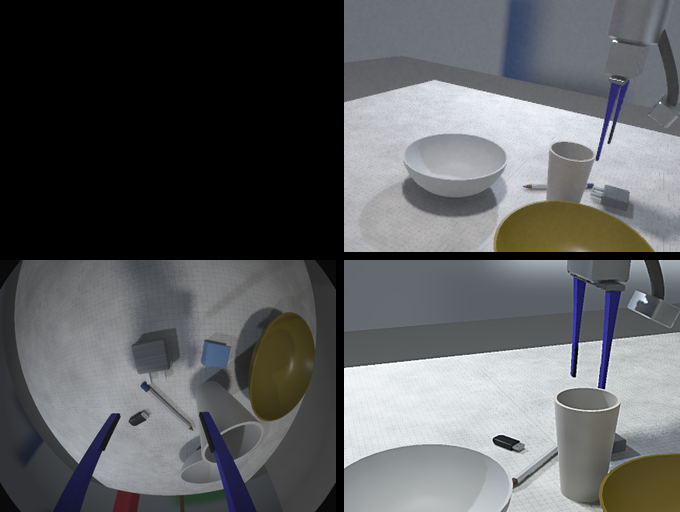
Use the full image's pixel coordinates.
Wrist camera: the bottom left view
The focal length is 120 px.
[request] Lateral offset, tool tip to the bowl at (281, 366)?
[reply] I'd say 22 centimetres right.
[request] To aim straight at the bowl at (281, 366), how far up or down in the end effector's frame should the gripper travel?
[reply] 3 centimetres up in the wrist view.
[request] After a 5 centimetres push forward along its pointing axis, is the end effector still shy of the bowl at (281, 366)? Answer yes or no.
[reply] yes
